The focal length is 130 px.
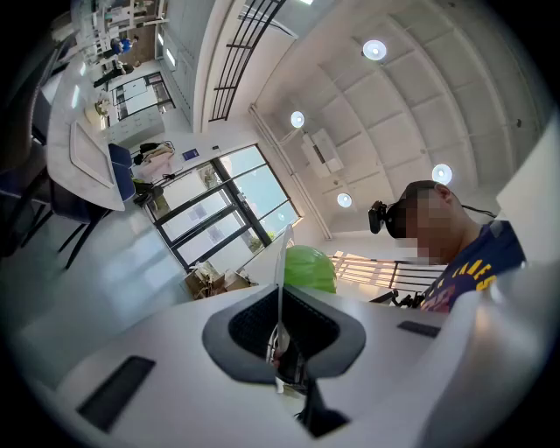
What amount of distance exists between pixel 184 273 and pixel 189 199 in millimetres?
2181

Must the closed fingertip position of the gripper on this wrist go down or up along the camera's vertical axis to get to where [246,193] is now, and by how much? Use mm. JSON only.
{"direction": "up", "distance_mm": 1062}

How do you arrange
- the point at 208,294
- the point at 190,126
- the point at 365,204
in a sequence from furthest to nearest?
the point at 365,204
the point at 190,126
the point at 208,294

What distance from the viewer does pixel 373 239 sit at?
434.5 centimetres

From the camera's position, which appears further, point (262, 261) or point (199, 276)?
point (262, 261)

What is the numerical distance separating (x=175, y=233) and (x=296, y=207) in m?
4.53

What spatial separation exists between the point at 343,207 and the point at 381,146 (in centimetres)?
281.8

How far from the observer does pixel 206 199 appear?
3880 mm

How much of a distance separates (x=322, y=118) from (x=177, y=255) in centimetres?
665.0

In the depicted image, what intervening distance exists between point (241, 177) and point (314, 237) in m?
3.80

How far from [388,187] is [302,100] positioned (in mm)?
4527

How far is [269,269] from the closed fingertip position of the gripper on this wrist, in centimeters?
472.8

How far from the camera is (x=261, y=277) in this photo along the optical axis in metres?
4.32

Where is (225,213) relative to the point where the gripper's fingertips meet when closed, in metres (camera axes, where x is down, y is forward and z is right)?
(-0.347, 4.059, -1.770)

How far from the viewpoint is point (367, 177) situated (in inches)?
161.16

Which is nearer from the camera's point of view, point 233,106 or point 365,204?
point 233,106

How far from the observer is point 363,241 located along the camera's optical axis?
456.3 cm

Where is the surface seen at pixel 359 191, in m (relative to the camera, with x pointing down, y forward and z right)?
(-1.183, 4.564, 3.074)

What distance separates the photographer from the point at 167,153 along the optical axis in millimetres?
2684

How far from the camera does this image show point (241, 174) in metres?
4.54

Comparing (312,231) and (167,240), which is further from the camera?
(312,231)

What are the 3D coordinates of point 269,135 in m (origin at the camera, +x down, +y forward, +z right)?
(-3.284, 4.475, -0.340)

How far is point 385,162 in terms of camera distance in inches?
137.51

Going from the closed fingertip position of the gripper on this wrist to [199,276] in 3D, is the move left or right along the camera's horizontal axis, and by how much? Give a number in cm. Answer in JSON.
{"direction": "left", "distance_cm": 200.9}

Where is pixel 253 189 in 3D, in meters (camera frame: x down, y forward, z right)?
(-1.205, 4.765, -0.948)

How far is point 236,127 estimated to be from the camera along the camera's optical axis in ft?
14.04

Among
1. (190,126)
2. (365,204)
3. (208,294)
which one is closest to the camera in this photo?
(208,294)
